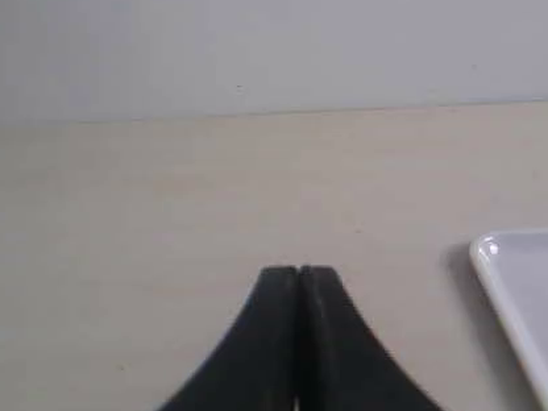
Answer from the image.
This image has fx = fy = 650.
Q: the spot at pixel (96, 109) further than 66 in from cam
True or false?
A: False
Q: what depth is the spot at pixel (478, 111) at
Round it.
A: 0.68 m
